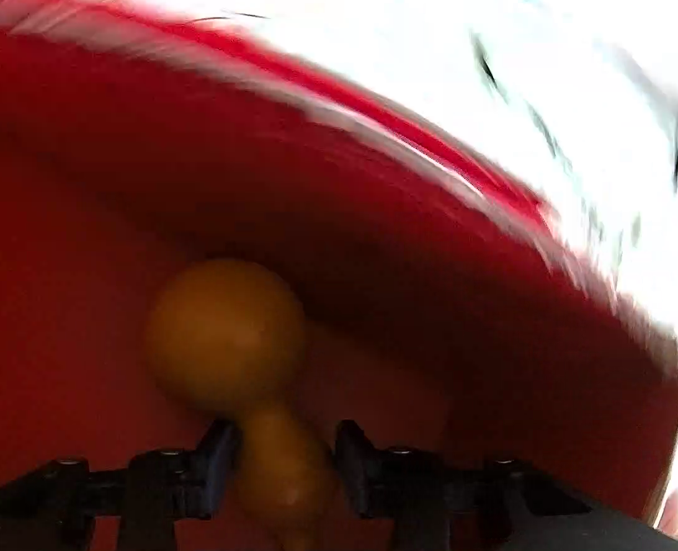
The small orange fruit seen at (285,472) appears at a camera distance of 0.12 metres.
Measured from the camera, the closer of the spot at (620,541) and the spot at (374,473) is the spot at (620,541).
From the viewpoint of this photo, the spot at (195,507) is 0.09 metres away.
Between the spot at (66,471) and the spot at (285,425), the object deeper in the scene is the spot at (285,425).
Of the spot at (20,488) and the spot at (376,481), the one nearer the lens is the spot at (20,488).
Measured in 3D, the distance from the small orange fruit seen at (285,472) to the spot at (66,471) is 0.06 metres.
